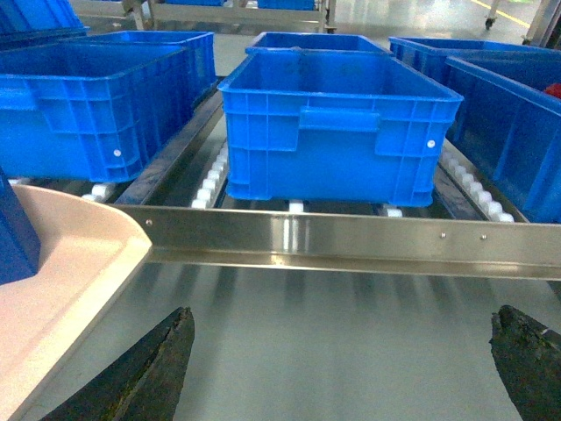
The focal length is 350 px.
Please determine how far apart point (180, 121) and point (152, 153) are. Report lengths in inches. Tell me briefly.
Somewhere around 7.1 in.
Please determine how far apart point (117, 191) and point (177, 87) are. Report lengths in inches. Tell me briefly.
Somewhere around 12.1 in.
Please determine how far apart point (342, 268) and point (187, 72) are. Report lengths in inches. Tell me briefly.
Somewhere around 26.1 in.
What distance is point (177, 87) from the camera at (inches)? Answer in a sentence.
It's 30.9 in away.
Can you tell how far point (152, 153) is from the camera (inches)? Tell me briefly.
Around 26.1 in.
Depth check: is point (198, 100) in front of point (180, 121) from the camera's point of view? Write 1 for yes and 0 for no.
0
Is the distance from the camera to point (187, 72) greater than the distance to point (342, 268)? Write 1 for yes and 0 for no.
1
